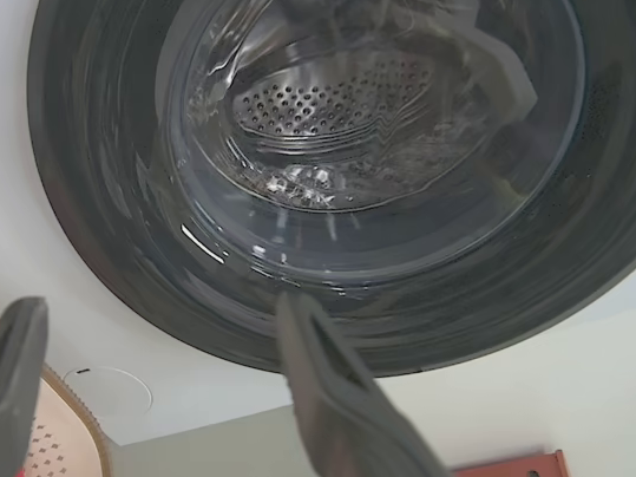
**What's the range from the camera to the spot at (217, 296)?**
Around 57 cm.

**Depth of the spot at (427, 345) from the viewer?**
Its depth is about 61 cm.

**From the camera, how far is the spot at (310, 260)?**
The spot at (310, 260) sits about 61 cm away.

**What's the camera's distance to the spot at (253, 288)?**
Close to 59 cm.

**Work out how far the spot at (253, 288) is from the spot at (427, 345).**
~18 cm

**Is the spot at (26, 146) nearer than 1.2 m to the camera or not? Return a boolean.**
True

